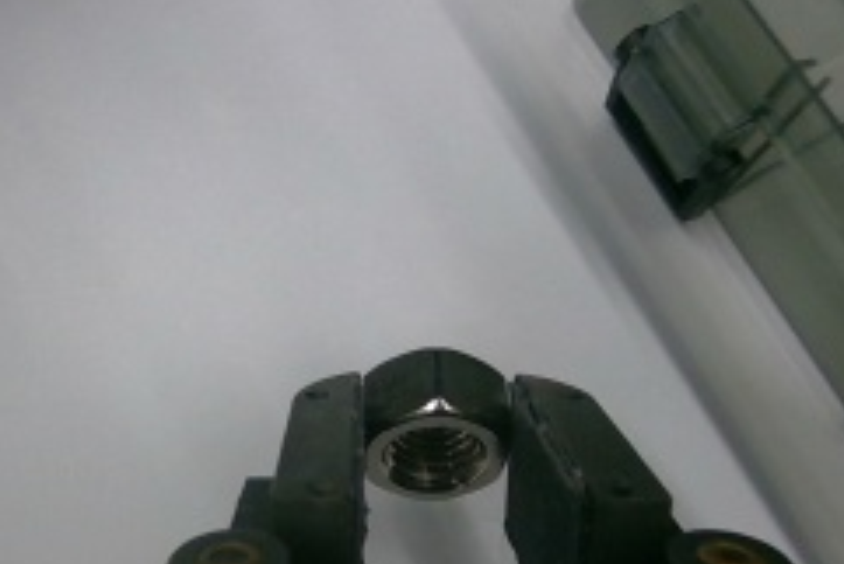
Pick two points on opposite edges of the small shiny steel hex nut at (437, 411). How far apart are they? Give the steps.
Real size ≈ 1.9 cm
Opposite edges: (437, 352), (437, 499)
Size in the image = 499 − 352 = 147 px
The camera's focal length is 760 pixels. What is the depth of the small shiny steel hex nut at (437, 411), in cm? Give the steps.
Depth = focal length × real size / size in the image = 760 × 1.9 / 147 = 9.8 cm
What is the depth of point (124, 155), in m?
0.153
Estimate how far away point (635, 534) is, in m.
0.071
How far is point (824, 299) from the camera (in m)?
0.135
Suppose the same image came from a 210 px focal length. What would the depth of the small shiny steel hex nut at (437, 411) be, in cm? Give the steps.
Depth = focal length × real size / size in the image = 210 × 1.9 / 147 = 2.7 cm
